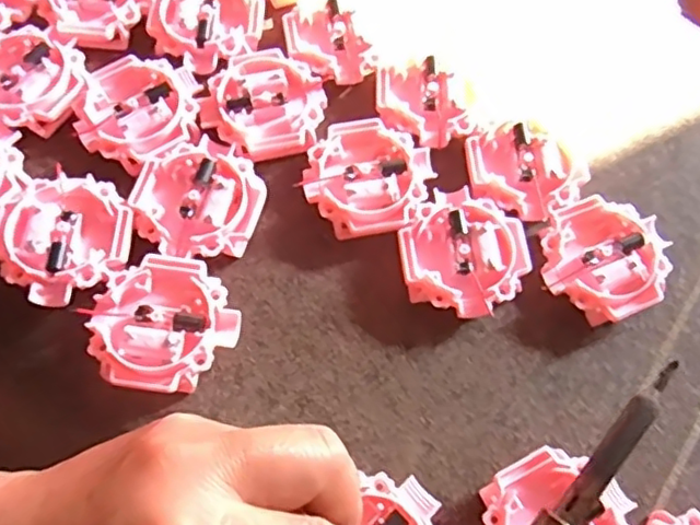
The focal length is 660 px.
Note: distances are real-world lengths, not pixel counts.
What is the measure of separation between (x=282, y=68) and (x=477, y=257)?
0.408ft

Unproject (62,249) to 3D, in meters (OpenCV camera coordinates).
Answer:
(-0.113, -0.005, 0.263)

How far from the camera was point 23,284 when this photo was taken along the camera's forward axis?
26.1 centimetres

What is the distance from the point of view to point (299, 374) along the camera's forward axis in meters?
0.264

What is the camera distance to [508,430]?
10.18 inches

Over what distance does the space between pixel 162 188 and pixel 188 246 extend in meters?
0.033

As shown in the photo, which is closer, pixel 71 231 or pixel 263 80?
pixel 71 231

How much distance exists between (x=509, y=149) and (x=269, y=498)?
184 millimetres

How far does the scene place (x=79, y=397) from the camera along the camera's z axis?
260 millimetres

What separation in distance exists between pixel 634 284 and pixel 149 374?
196mm

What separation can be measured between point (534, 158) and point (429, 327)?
0.089m

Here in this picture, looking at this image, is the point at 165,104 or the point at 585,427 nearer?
the point at 585,427

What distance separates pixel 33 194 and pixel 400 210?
0.152 meters

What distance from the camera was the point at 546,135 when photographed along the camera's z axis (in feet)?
0.962

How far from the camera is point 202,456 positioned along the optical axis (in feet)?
0.606

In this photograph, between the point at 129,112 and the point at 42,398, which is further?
the point at 129,112

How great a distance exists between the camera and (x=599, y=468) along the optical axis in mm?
183

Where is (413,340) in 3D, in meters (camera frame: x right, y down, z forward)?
(0.026, 0.032, 0.270)

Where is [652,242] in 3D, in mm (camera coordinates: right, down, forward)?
(129, -9, 277)

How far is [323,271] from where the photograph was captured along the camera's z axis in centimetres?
28.1

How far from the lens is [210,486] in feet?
0.585
